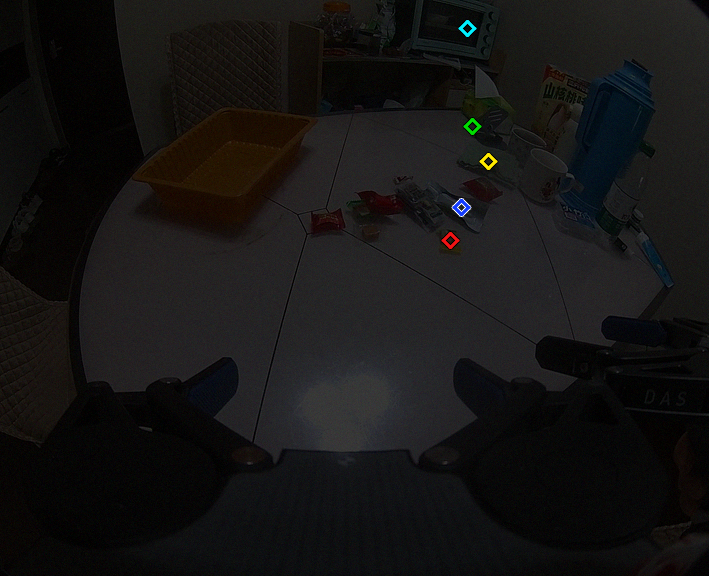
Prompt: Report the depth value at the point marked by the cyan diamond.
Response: 108.4cm

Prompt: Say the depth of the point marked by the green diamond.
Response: 76.6cm

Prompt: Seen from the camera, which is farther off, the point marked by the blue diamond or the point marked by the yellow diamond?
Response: the point marked by the yellow diamond

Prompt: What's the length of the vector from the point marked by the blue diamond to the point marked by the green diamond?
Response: 43.6cm

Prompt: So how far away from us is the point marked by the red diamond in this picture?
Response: 44.4cm

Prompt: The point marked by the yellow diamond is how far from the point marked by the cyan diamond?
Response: 105.1cm

